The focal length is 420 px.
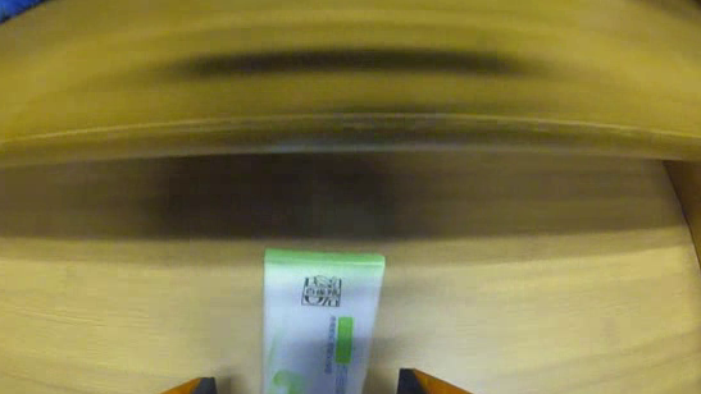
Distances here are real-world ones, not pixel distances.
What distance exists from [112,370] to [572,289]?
24.6 centimetres

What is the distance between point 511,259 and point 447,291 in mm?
42

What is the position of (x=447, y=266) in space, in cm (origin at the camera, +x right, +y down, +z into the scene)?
(5.0, 4.0, 20.6)

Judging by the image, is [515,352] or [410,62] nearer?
[410,62]

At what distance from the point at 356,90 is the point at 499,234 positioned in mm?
155

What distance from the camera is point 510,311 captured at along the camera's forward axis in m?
0.19

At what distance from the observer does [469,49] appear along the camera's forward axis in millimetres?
105

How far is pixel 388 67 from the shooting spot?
98mm

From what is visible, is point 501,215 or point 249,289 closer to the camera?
point 249,289

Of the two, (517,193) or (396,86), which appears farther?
(517,193)

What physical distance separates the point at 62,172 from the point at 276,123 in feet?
0.73

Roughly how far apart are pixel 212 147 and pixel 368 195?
14.1 cm

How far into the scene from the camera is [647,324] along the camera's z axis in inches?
7.39

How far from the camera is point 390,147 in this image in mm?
95

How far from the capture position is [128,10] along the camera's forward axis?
0.387 ft

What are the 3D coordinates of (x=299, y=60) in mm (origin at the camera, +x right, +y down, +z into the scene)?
(-12, -39, 99)

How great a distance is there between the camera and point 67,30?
0.374 ft

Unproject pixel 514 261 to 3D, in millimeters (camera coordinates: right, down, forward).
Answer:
(88, 38, 208)

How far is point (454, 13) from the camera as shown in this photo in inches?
4.56

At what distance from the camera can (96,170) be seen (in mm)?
231

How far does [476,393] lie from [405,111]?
0.16 meters
